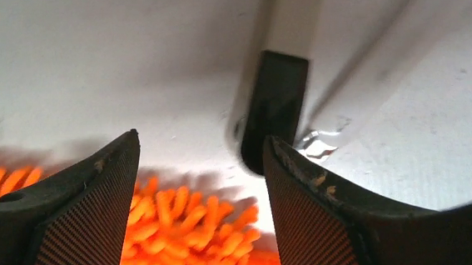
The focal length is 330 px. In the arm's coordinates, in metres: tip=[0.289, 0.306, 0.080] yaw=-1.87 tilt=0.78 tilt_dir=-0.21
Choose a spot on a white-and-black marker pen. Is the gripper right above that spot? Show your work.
White-and-black marker pen: pixel (285, 66)
Where the gripper would land: (212, 117)
Error right in the picture ~ 0.040 m
Error up in the picture ~ 0.034 m
Picture right, in the arm's axes = (cos(yaw), sin(yaw)) = (cos(-1.87), sin(-1.87)) = (-0.295, -0.956)
Picture up, in the arm's axes = (-sin(yaw), cos(yaw)) = (0.956, -0.295)
Move = error right * picture right + error up * picture up = 0.040 * (-0.295, -0.956) + 0.034 * (0.956, -0.295) = (0.021, -0.048) m
Target = tip + move = (0.289, 0.306) + (0.021, -0.048) = (0.310, 0.258) m
Length of the move = sqrt(0.021**2 + (-0.048)**2) = 0.052 m
Lined up (within 0.02 m)? 0.052 >= 0.02, so no
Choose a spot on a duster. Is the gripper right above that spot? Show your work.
Duster: pixel (181, 241)
Where the gripper would land: (212, 117)
Error right in the picture ~ -0.016 m
Error up in the picture ~ -0.073 m
Picture right, in the arm's axes = (cos(yaw), sin(yaw)) = (cos(-1.87), sin(-1.87)) = (-0.295, -0.956)
Picture up, in the arm's axes = (-sin(yaw), cos(yaw)) = (0.956, -0.295)
Move = error right * picture right + error up * picture up = -0.016 * (-0.295, -0.956) + (-0.073) * (0.956, -0.295) = (-0.065, 0.037) m
Target = tip + move = (0.289, 0.306) + (-0.065, 0.037) = (0.224, 0.343) m
Length of the move = sqrt((-0.065)**2 + 0.037**2) = 0.075 m
Lined up (within 0.02 m)? 0.075 >= 0.02, so no
